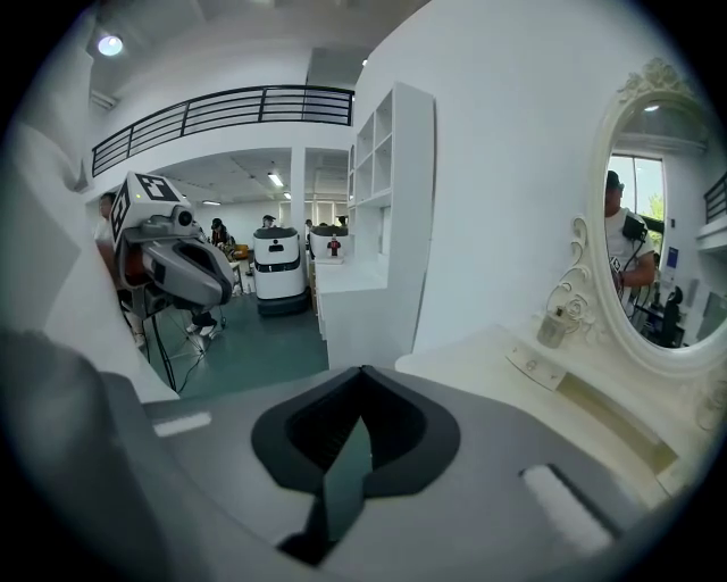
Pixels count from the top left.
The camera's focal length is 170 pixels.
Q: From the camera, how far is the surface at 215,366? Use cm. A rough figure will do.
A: Its depth is about 136cm.
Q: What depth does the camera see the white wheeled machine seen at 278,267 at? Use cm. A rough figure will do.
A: I'd say 227cm.
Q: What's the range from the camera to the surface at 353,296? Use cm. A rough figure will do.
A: Roughly 103cm.
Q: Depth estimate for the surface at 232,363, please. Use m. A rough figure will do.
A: That's 1.46m.
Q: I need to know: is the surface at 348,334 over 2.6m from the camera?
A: Nope.
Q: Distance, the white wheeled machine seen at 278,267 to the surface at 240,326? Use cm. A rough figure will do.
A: roughly 101cm
